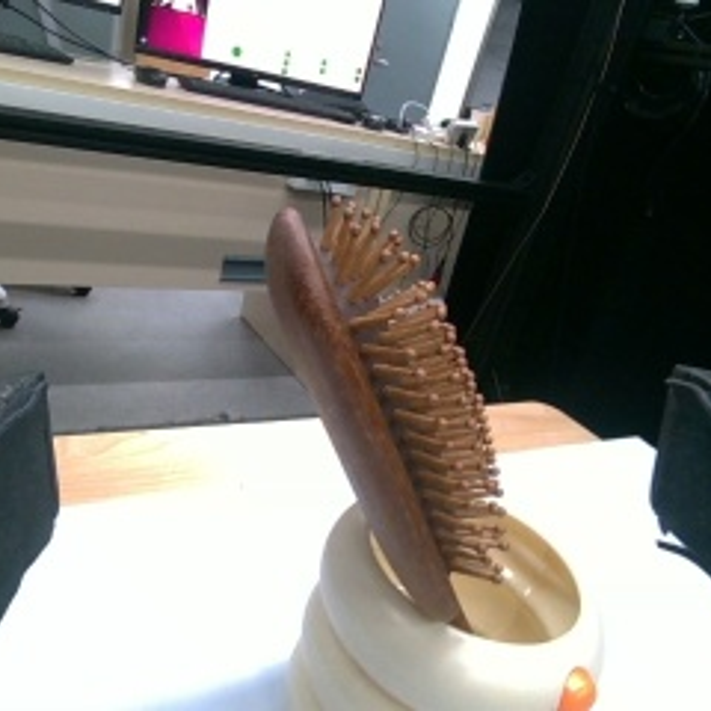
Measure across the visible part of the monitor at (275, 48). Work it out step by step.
True span ≈ 60.6 cm
Opposite edges: (137, 48), (371, 48)
Span in the image = 371 - 137 = 234 px
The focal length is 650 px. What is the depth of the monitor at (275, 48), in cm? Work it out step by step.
Distance = focal length · true span / span in the image = 650 · 60.6 / 234 = 168.3 cm
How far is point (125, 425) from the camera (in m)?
1.516
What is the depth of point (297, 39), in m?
1.625
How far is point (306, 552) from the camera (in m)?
0.363
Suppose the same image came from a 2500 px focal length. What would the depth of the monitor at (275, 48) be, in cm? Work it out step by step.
Distance = focal length · true span / span in the image = 2500 · 60.6 / 234 = 647.4 cm
